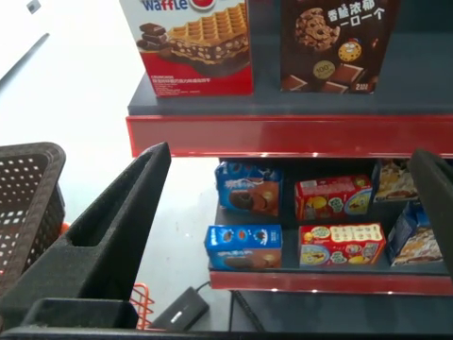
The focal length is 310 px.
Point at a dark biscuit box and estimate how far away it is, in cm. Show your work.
Position in the image: (335, 29)
Endpoints: (281, 46), (386, 46)
Apparent size = 386 − 281 = 105 px
Physical size ≈ 8.1 cm
Depth = focal length × physical size ÷ apparent size = 310 × 8.1 ÷ 105 = 23.9 cm
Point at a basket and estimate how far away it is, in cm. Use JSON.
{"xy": [12, 197], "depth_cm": 34.7}
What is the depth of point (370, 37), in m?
0.23
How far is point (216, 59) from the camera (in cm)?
25.0
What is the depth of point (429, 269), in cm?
54.1
